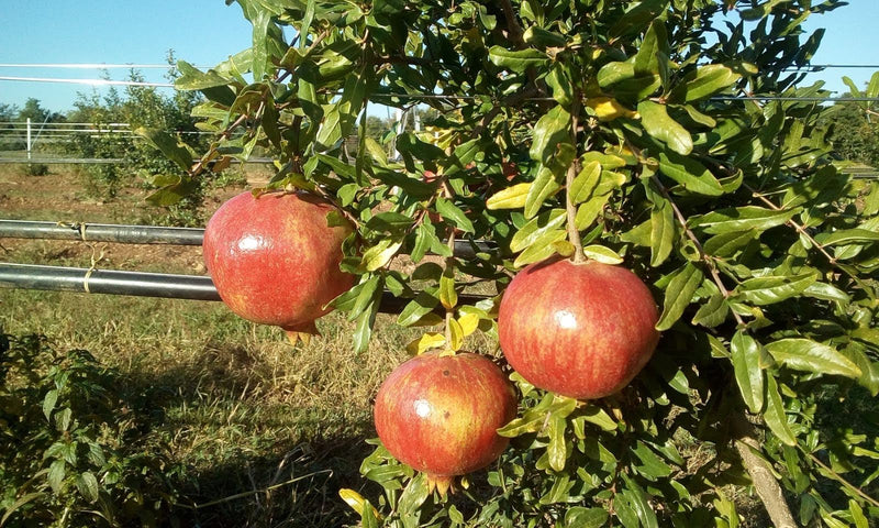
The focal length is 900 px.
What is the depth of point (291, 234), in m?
0.550
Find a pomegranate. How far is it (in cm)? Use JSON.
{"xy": [577, 327], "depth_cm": 47.5}
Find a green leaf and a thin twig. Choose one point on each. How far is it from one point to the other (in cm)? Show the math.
Green leaf: at (742, 219), depth ≈ 53.0 cm
Thin twig: at (567, 188), depth ≈ 51.0 cm
Difference across the image ≈ 10.8 cm
Depth difference = 53.0 - 51.0 = 2.0 cm
Distance = √(difference across the image² + depth difference²) = √(10.8² + 2.0²) = 11.0 cm
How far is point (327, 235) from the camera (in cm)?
56.5
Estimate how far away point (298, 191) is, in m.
0.587
